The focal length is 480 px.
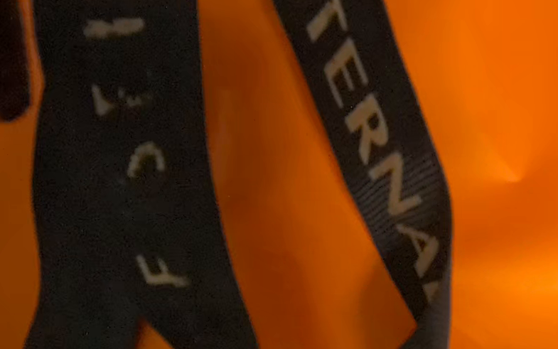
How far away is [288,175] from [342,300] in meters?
0.030

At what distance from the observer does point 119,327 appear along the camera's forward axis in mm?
129

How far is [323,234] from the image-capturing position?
0.111 meters

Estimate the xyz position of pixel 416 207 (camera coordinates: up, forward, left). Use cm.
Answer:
(-0.6, 9.8, -2.9)

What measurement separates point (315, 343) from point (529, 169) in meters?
0.061

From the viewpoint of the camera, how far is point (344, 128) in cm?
10.7

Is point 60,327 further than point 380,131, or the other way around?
point 60,327

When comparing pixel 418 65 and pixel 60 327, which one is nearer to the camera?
pixel 418 65

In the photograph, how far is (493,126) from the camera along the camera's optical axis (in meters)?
0.094

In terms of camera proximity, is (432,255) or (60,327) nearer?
(432,255)

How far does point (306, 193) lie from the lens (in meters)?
0.114

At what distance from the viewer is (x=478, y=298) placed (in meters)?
0.091

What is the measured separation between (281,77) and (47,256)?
0.073m

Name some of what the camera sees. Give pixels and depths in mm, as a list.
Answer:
- black lettered ribbon [365,110]: 103 mm

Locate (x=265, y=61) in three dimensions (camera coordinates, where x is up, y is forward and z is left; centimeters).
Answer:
(2.4, 11.9, 0.2)

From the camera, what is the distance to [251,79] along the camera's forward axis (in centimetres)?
12.2

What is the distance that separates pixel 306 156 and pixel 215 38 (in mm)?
35

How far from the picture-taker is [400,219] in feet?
0.331
